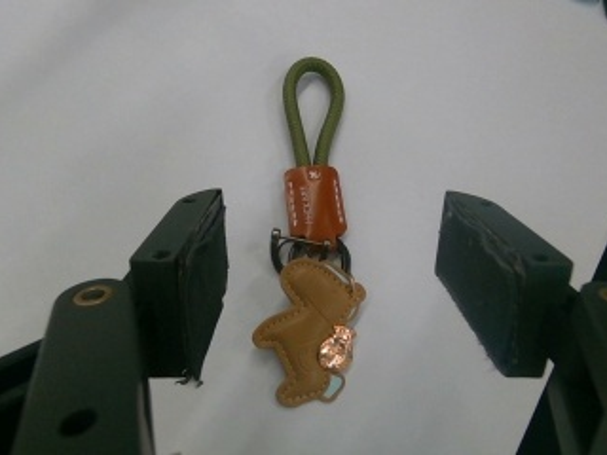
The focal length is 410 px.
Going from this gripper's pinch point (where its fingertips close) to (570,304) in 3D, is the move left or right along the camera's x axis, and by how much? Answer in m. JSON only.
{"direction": "right", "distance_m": 0.044}

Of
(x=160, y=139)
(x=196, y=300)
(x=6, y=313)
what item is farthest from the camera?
(x=160, y=139)

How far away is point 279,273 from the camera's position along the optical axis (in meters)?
0.179

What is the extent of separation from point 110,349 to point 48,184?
155 mm

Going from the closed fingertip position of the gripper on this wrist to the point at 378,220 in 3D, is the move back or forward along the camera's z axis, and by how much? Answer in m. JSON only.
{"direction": "forward", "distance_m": 0.088}

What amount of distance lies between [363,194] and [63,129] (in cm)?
14.6

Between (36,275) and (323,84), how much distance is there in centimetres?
16.2

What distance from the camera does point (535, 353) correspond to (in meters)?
0.079

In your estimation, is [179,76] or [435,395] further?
[179,76]

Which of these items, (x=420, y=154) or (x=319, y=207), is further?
(x=420, y=154)

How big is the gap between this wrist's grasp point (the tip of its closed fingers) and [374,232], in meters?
0.091

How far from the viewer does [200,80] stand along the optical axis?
21.2 cm

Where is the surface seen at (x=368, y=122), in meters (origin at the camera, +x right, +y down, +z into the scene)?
(0.034, -0.055, 0.214)

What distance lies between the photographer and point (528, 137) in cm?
22.2

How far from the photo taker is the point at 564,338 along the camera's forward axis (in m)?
0.073

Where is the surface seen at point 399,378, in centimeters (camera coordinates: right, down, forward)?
(4.0, 6.3, 17.3)

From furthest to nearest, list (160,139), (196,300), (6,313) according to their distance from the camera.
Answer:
(160,139) → (6,313) → (196,300)

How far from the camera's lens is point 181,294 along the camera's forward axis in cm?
7.7

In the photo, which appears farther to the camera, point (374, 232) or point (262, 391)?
point (374, 232)

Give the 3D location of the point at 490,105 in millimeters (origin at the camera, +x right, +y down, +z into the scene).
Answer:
(104, -68, 227)

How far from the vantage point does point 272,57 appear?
0.222 metres

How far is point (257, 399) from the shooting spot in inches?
6.46

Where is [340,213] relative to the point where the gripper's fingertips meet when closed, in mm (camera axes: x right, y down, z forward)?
(11, -2, 77)

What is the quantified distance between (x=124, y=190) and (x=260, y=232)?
6.5 cm

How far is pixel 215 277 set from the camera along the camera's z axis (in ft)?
0.322

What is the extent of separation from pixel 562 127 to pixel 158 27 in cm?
22.8

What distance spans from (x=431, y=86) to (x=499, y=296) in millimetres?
174
